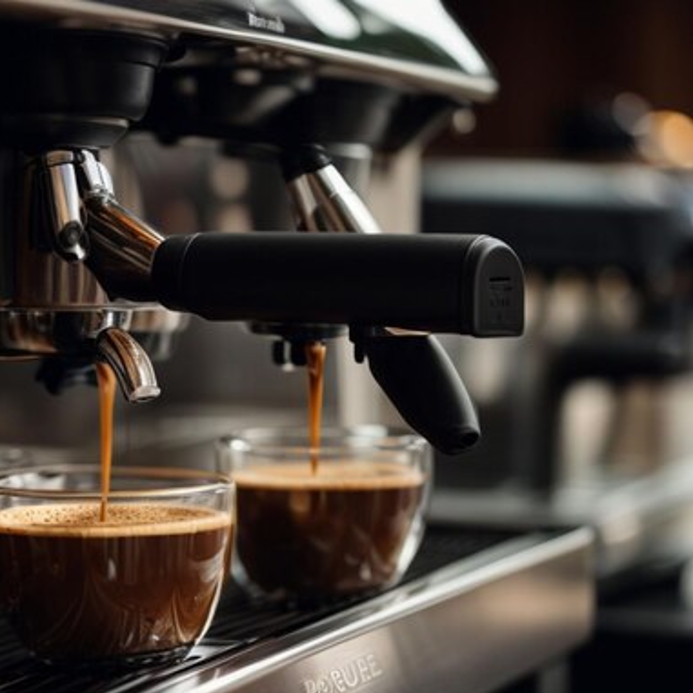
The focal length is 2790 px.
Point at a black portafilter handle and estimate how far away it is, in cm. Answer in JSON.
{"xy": [346, 281], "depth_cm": 88.1}
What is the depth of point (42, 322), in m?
0.979
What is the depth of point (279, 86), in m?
1.046
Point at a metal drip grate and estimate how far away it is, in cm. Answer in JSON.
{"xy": [20, 677], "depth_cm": 93.3}
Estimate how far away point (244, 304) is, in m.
0.896
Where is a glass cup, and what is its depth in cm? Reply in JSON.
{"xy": [108, 559], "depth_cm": 92.5}
